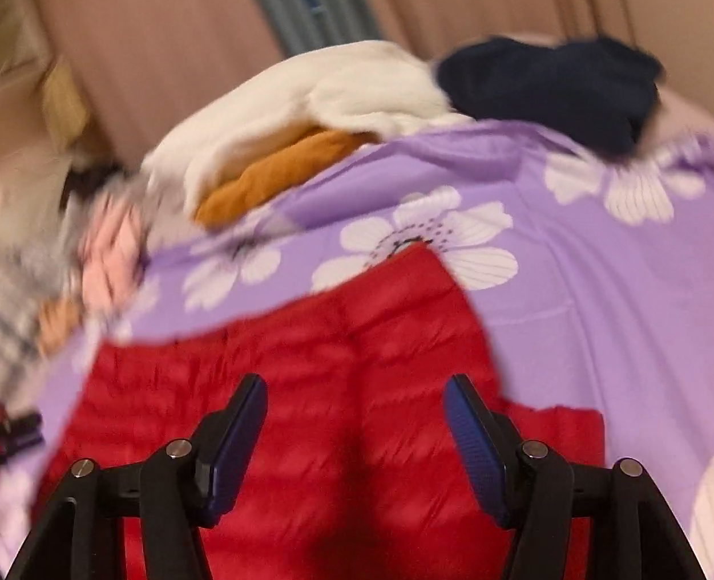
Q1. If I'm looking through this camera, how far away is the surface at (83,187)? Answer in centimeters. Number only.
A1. 108.6

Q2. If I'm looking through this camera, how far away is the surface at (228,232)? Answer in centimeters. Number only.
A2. 55.1

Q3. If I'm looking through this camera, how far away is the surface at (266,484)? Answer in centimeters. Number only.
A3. 17.8

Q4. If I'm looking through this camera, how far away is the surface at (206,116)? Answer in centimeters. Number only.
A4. 53.3

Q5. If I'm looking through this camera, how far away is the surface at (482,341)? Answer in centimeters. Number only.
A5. 20.3

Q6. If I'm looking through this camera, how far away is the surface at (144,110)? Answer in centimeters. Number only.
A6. 115.8

